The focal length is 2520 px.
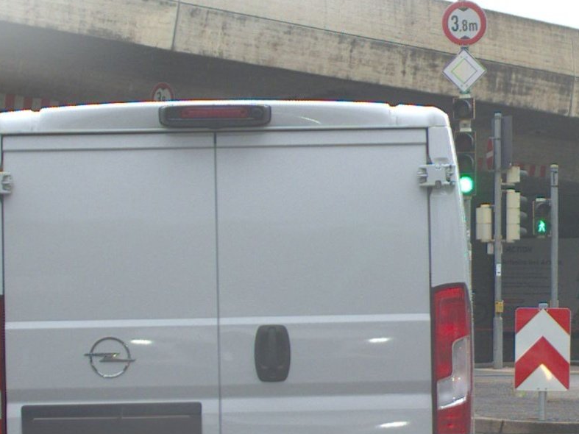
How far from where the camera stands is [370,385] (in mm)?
9650

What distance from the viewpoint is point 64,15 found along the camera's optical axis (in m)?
38.6

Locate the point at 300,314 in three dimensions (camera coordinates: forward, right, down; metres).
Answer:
(9.67, 0.04, 0.37)

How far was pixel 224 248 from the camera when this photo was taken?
9713 mm

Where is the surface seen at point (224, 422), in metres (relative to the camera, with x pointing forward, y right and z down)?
(9.67, -0.25, 0.78)

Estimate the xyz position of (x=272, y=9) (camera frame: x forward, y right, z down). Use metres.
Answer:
(42.12, -0.27, -3.44)

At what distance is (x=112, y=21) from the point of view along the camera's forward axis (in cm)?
3935

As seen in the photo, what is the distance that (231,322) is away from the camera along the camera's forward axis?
9.67 metres

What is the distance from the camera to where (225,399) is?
9.69m

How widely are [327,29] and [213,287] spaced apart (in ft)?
111

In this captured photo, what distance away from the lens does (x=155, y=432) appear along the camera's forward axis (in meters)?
9.73

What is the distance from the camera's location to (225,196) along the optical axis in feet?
31.9

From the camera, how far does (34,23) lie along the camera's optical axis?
3930cm
